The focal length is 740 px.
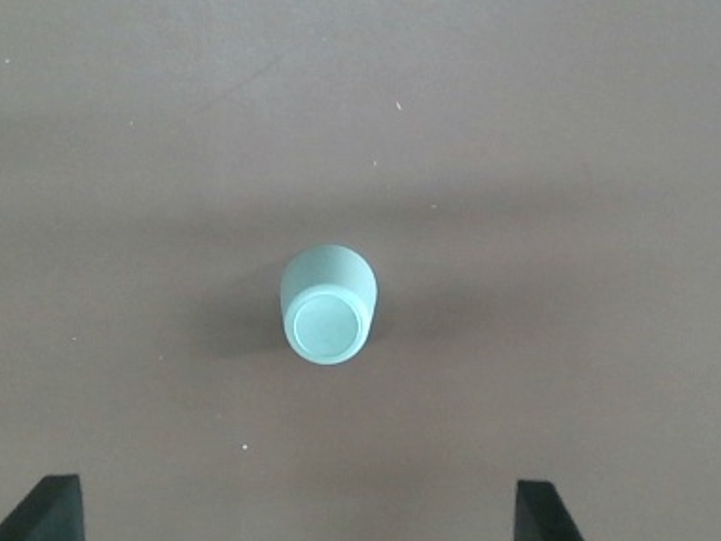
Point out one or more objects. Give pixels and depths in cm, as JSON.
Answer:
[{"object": "mint cup", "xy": [329, 304], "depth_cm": 48.8}]

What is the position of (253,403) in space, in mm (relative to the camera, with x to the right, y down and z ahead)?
(-86, 106, 593)

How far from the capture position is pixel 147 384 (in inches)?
23.08

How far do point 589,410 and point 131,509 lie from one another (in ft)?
1.257

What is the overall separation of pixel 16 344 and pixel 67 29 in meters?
0.245

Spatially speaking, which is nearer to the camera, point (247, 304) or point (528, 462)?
point (247, 304)

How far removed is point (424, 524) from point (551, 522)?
52.2 cm

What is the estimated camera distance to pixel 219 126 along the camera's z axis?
1.765ft

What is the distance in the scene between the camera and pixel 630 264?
22.57 inches

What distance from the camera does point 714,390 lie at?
60.1 cm

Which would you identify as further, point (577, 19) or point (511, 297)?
point (511, 297)

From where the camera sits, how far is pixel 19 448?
596 millimetres

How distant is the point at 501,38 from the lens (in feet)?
1.732

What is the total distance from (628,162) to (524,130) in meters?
0.084

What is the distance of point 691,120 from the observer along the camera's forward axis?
1.793 feet

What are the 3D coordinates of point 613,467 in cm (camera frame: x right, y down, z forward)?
(21.0, 16.3, 61.6)

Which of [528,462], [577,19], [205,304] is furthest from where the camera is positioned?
[528,462]

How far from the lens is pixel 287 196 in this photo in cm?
55.3
